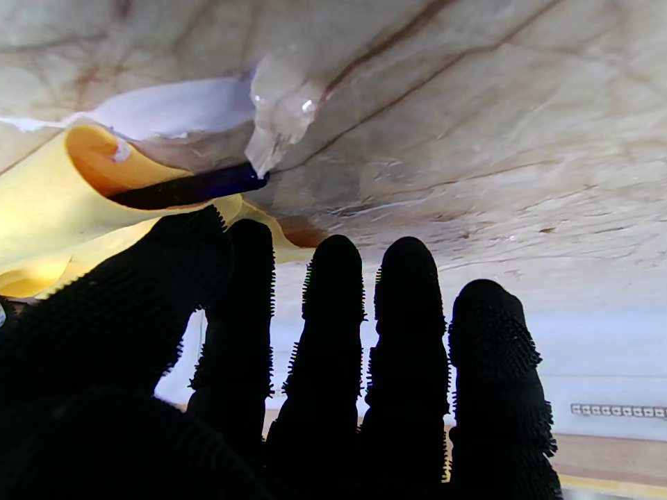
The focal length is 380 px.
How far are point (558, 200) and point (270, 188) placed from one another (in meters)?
0.08

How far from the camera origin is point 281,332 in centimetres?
51.7

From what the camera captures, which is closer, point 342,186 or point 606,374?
point 342,186

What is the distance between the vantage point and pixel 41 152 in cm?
7.4

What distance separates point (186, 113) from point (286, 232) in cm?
6.4

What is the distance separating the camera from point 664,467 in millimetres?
300

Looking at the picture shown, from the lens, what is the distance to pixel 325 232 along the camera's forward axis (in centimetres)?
13.2

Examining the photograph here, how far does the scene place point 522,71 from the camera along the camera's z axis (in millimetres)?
60

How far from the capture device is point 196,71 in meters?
0.06

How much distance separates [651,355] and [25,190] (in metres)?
0.43

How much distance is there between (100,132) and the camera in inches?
2.78

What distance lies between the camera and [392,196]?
0.10 metres

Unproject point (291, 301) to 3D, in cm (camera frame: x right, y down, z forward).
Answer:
(-3.9, 4.7, 34.3)

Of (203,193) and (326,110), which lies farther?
(203,193)

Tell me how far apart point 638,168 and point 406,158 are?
53 millimetres

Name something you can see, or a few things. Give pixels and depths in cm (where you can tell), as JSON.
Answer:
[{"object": "sheet", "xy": [3, 229], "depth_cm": 9.4}, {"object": "glass rod", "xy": [184, 190]}]

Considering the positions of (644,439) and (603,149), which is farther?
(644,439)

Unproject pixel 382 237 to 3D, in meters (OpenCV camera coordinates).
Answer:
(0.018, -0.004, 0.141)
